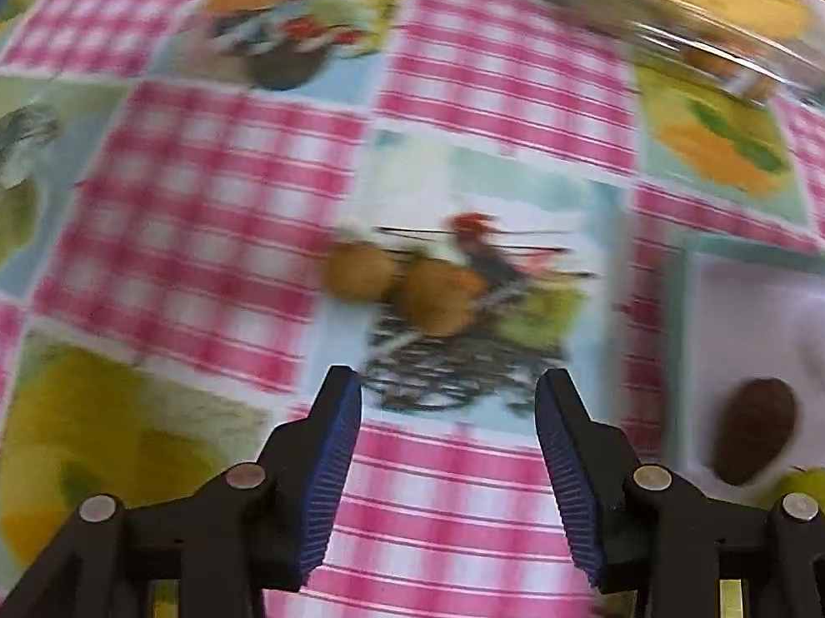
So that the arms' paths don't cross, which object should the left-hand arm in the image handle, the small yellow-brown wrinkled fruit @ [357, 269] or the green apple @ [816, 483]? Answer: the small yellow-brown wrinkled fruit
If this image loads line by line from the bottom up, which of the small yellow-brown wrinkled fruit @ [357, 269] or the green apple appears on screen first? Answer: the green apple
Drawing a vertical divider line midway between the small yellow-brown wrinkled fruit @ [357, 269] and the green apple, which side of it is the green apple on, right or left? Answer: right
